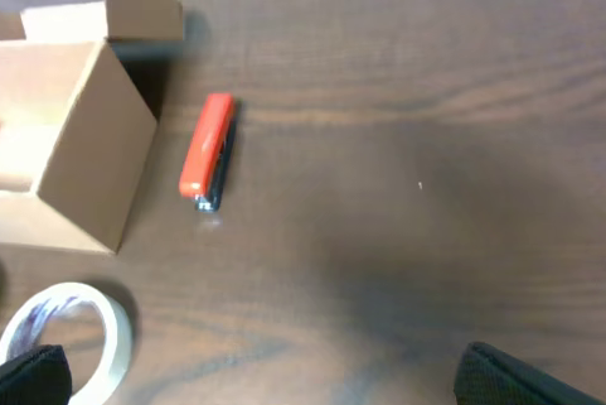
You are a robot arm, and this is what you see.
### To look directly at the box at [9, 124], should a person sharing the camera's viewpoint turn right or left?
left

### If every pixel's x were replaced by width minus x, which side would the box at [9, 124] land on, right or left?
right

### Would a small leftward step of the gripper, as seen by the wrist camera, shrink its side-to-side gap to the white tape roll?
yes

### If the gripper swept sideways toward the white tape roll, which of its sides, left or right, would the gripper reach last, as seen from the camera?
left

